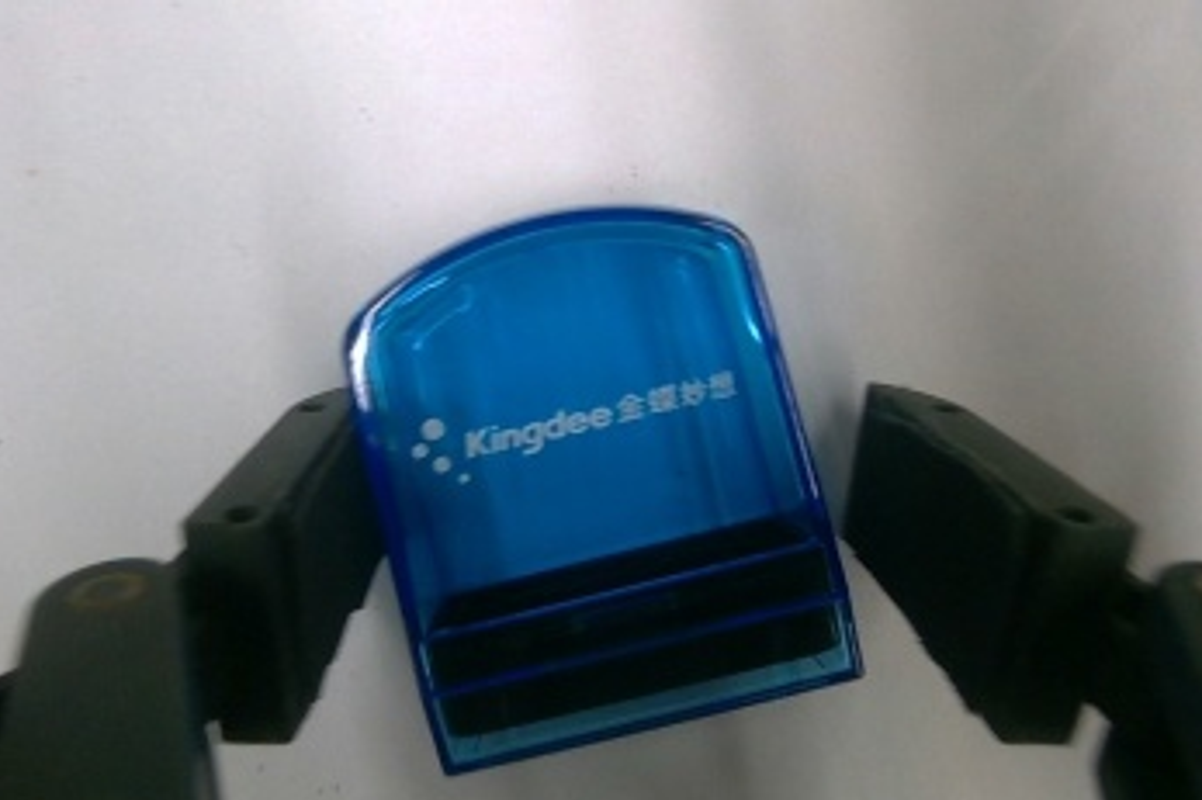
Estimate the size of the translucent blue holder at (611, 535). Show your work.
Physical size ≈ 6.4 cm
Opposite edges: (533, 219), (653, 724)
Size in the image = √((653 − 533)² + (724 − 219)²) = 519 px
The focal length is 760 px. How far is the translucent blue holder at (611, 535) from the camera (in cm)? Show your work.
Depth = focal length × physical size ÷ size in the image = 760 × 6.4 ÷ 519 = 9.4 cm
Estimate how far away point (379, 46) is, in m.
0.100
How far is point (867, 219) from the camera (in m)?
0.104
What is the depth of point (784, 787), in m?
0.112
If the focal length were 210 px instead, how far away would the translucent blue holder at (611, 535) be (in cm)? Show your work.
Depth = focal length × physical size ÷ size in the image = 210 × 6.4 ÷ 519 = 2.6 cm
